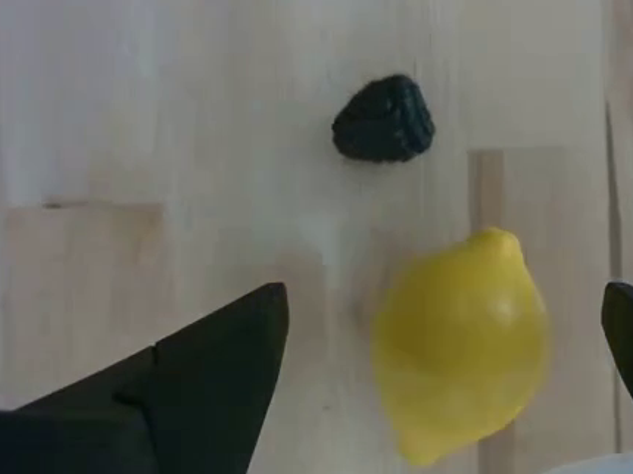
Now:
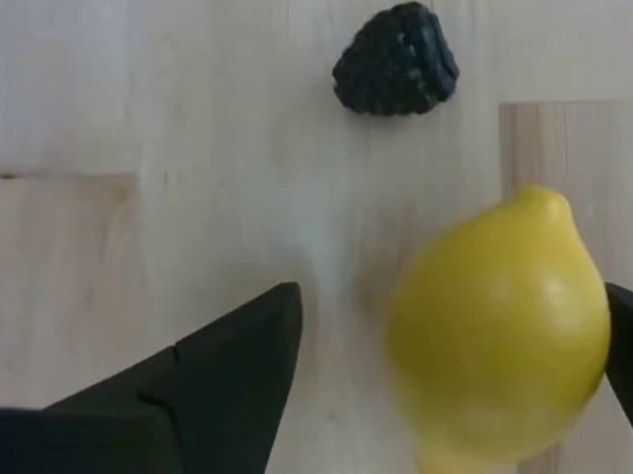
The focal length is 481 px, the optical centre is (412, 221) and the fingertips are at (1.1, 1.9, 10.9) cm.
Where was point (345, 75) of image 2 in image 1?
[341, 131]
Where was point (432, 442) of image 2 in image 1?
[408, 427]
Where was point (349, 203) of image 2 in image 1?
[343, 230]
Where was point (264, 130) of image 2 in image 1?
[272, 169]
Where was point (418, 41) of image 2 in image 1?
[402, 109]
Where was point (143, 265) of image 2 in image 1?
[169, 278]
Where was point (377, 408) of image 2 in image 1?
[366, 395]
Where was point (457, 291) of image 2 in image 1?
[431, 309]
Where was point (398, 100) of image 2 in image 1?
[384, 152]
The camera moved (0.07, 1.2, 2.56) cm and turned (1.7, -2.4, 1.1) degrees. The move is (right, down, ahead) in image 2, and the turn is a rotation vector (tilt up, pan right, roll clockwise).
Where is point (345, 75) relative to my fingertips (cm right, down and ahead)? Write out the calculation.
Same point in image 1: (341, 131)
Lens distortion: small
Without the rotation = (341, 131) rotated by (-1.7, 2.4, -1.1) degrees = (360, 147)
Parallax in y = 147 − 75 = 72 px
Pixels from centre = 147 − 221 = -74 px
Depth = (focal length × move down − pixels from centre × move ahead) ÷ parallax = (481 × 1.2 − (-74) × 2.56) ÷ 72 = (577.2 − (-189.44)) ÷ 72 = 766.64 ÷ 72 = 10.6 cm
Right of the camera = (x − centre x) × depth ÷ focal length = (345 − 412) × 10.6 ÷ 481 = -1.5 cm
Down from the camera = (y − centre y) × depth ÷ focal length = (75 − 221) × 10.6 ÷ 481 = -3.2 cm
From the fingertips = (right, down, depth) − fingertips = (-1.5, -3.2, 10.6) − (1.1, 1.9, 10.9) = (-2.6, -5.1, -0.3) cm
Is that point where the fingertips would close? no
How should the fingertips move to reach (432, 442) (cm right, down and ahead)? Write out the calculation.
Same point in image 1: (408, 427)
Lens distortion: small
Without the rotation = (408, 427) rotated by (-1.7, 2.4, -1.1) degrees = (432, 444)
Parallax in y = 444 − 442 = 2 px, too small to triangulate
Depth ≈ 9.0 cm
Right of the camera = (x − centre x) × depth ÷ focal length = (432 − 412) × 9.0 ÷ 481 = 0.4 cm
Down from the camera = (y − centre y) × depth ÷ focal length = (442 − 221) × 9.0 ÷ 481 = 4.1 cm
From the fingertips = (right, down, depth) − fingertips = (0.4, 4.1, 9.0) − (1.1, 1.9, 10.9) = (-0.7, 2.2, -1.9) cm
Is that point where the fingertips would close? maybe
